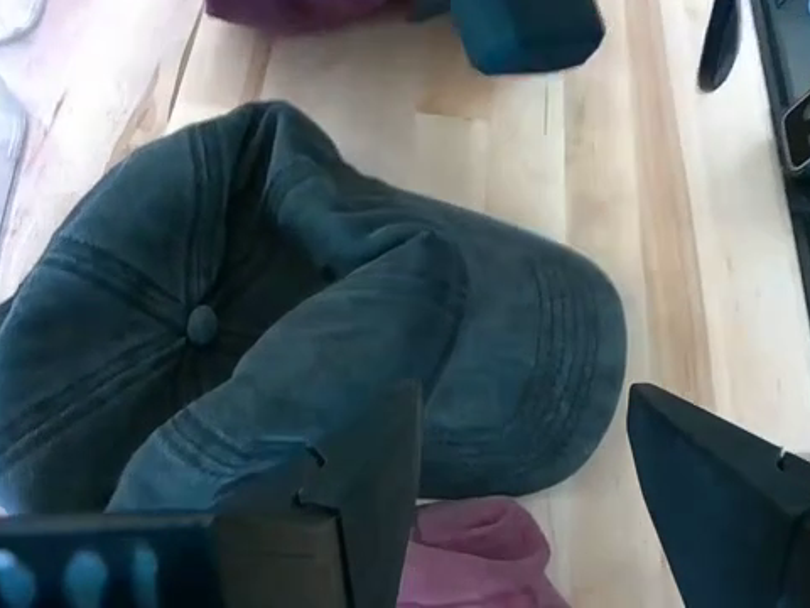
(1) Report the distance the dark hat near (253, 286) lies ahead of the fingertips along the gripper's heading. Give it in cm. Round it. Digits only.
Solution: 12
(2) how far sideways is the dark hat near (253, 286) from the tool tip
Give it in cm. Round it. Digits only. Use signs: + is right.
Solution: -11
